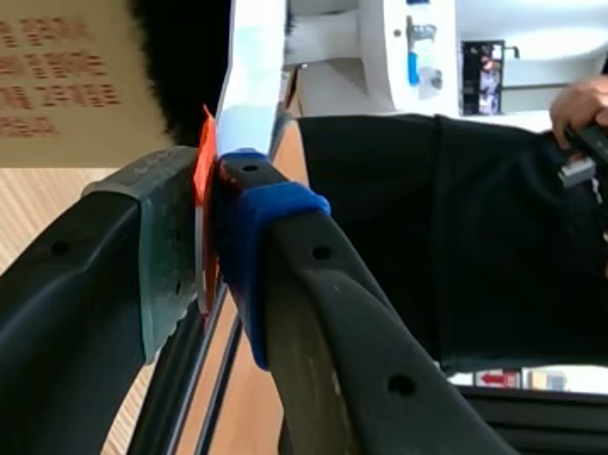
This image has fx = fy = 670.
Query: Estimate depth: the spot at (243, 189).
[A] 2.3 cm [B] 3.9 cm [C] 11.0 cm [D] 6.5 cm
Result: C
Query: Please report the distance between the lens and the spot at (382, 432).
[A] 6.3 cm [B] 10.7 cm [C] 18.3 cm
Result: A
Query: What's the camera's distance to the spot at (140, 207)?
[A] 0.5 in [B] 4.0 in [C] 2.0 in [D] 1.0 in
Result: B
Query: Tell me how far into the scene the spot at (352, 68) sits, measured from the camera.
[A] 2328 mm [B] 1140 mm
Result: A
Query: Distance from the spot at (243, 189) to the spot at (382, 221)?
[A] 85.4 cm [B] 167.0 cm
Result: A
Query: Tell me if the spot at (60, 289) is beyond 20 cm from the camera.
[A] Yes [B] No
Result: B
